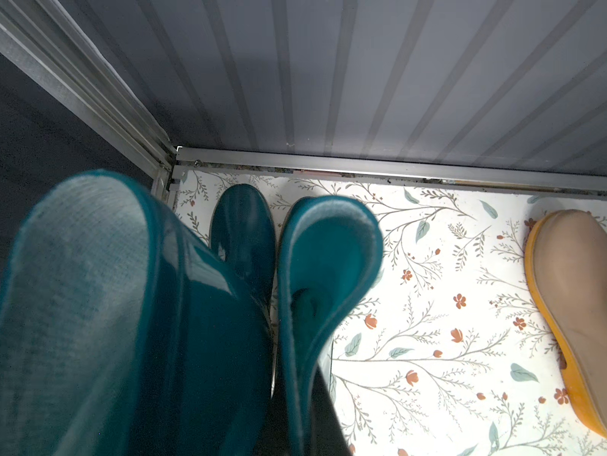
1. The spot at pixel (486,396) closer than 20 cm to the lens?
no
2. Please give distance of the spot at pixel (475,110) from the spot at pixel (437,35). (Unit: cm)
11.3
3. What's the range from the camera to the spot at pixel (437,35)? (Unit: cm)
21.6
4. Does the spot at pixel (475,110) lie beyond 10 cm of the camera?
yes
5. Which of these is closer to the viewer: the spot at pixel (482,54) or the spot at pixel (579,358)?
spot at pixel (482,54)
